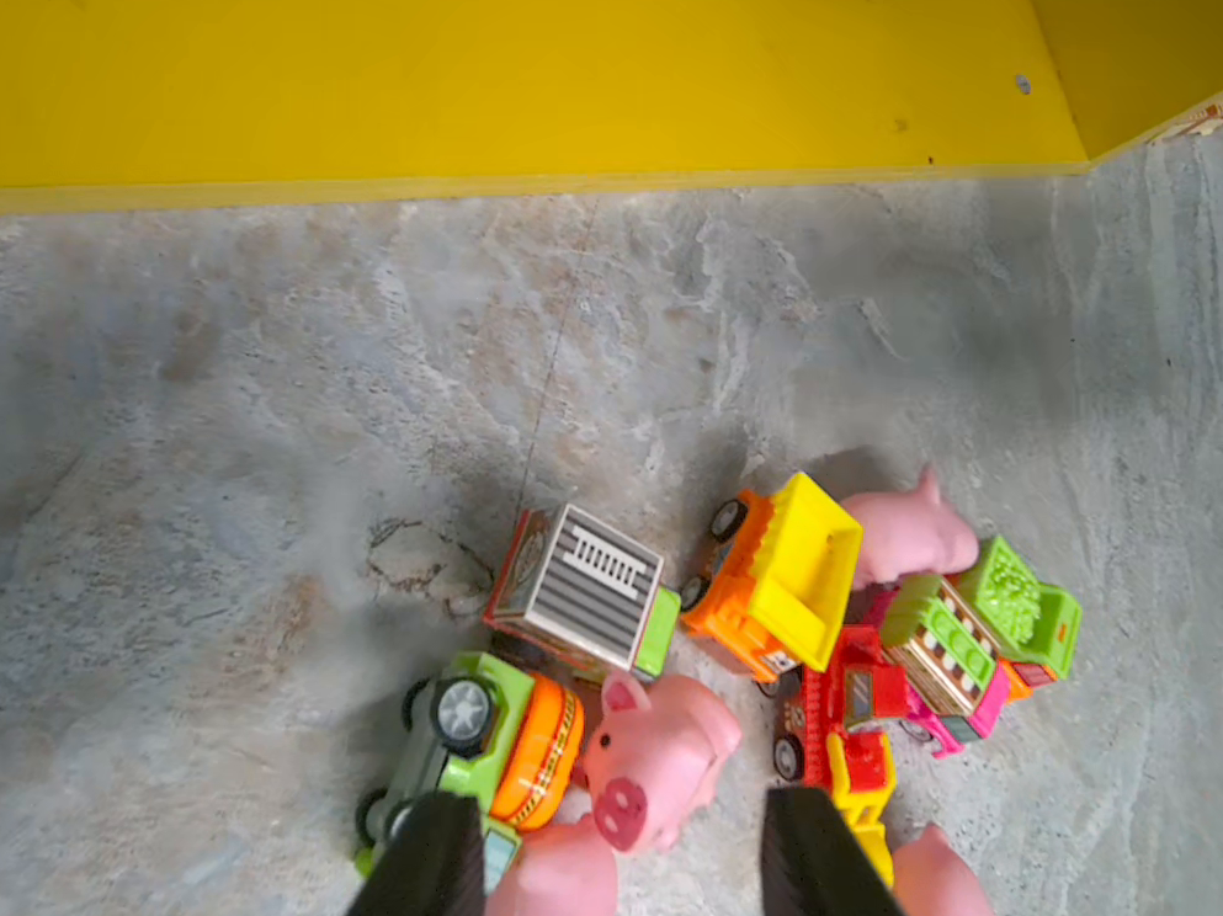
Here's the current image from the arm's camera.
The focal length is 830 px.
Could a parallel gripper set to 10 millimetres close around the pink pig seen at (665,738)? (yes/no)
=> No
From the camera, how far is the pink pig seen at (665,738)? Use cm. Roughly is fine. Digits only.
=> 19
